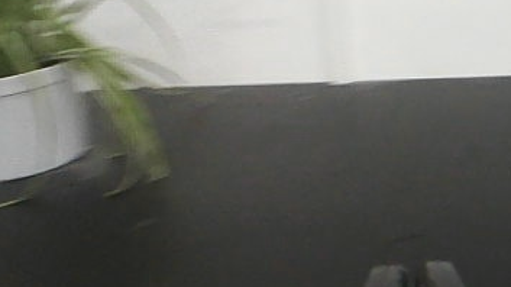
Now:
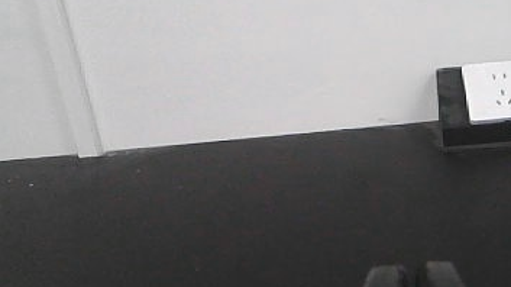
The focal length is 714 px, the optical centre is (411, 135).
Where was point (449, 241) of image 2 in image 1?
out of view
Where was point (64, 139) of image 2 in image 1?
[324, 70]
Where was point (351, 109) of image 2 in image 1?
out of view
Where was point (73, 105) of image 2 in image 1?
[334, 43]
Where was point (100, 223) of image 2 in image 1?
[363, 122]
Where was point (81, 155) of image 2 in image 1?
[335, 82]
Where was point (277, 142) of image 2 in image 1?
[483, 80]
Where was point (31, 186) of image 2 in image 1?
[305, 98]
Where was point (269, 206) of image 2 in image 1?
[486, 118]
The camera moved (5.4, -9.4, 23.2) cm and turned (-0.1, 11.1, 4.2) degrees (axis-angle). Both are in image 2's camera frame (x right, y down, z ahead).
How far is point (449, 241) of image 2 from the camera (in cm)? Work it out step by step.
Same point in image 1: out of view, so can't triangulate
Depth ≈ 61.8 cm
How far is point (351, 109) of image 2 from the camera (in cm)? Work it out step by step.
Same point in image 1: out of view, so can't triangulate
Depth ≈ 87.8 cm
